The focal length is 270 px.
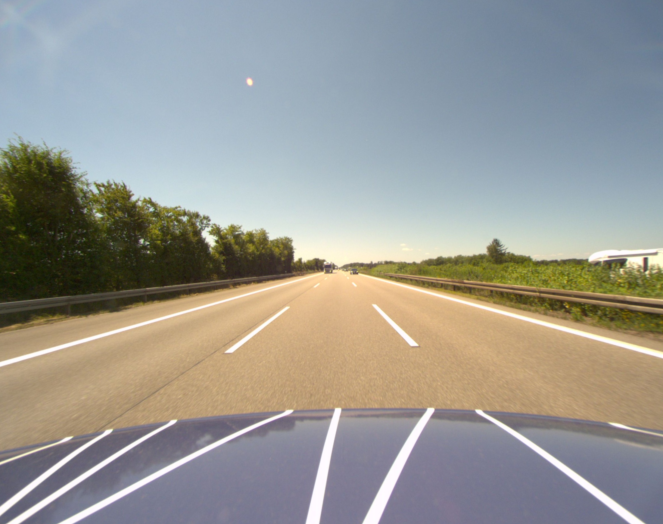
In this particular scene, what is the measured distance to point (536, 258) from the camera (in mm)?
48294

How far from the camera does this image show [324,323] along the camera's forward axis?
8231mm

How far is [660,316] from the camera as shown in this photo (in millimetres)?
5239

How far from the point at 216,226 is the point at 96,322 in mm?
22783

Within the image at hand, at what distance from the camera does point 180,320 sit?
9635 mm

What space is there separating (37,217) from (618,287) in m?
20.8

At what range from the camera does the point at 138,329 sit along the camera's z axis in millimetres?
8486

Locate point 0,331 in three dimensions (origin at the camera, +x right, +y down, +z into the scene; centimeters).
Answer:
(-1134, 239, 960)

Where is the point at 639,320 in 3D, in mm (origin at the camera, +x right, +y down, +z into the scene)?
(7500, 1434, 6418)

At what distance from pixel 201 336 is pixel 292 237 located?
62215mm

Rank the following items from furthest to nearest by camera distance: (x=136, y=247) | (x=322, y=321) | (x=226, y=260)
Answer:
(x=226, y=260)
(x=136, y=247)
(x=322, y=321)

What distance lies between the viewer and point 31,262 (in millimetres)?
11558

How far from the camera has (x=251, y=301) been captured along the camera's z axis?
14.5 m

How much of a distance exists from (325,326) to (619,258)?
22.7 meters

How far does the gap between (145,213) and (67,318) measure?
9.37 metres

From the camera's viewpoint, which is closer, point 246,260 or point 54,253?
point 54,253

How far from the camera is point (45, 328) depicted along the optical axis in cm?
890

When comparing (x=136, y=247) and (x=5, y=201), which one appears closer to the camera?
(x=5, y=201)

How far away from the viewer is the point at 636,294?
625 cm

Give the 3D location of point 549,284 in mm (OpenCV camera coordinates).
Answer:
(7185, 745, 8829)

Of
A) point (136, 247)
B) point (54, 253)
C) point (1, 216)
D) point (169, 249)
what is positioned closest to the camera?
point (1, 216)

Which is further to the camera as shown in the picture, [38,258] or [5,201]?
[38,258]

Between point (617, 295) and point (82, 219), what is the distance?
67.4ft
